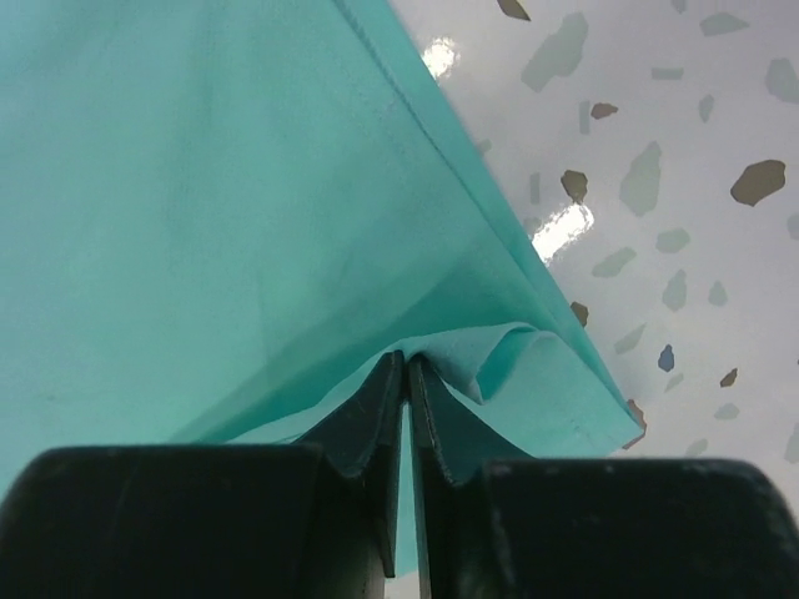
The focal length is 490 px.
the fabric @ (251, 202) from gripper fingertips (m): 0.080
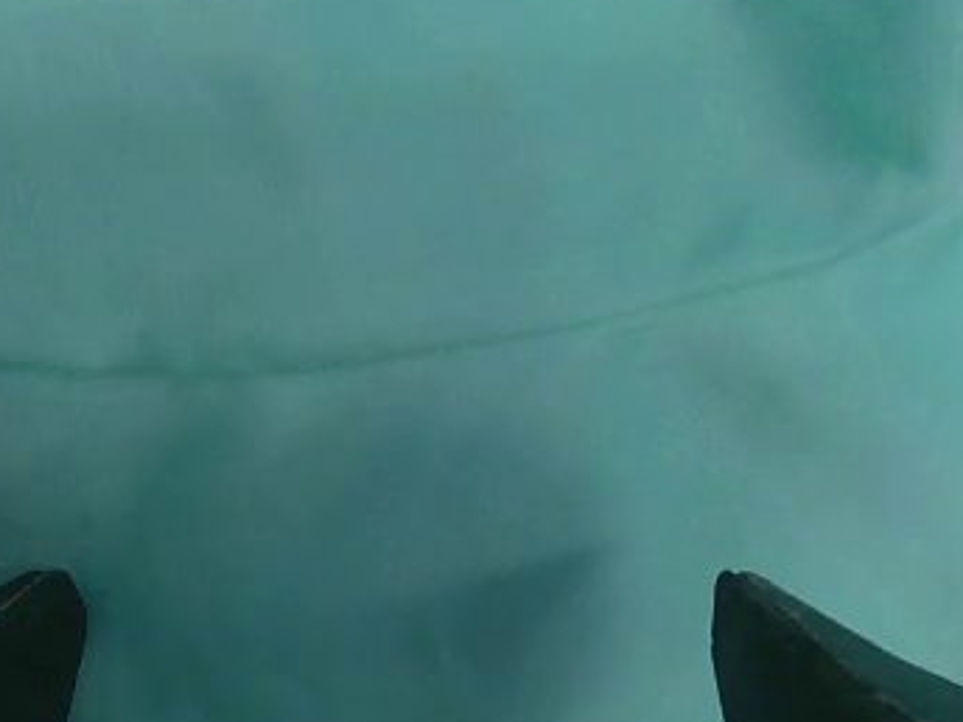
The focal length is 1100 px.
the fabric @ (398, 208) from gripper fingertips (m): 0.057
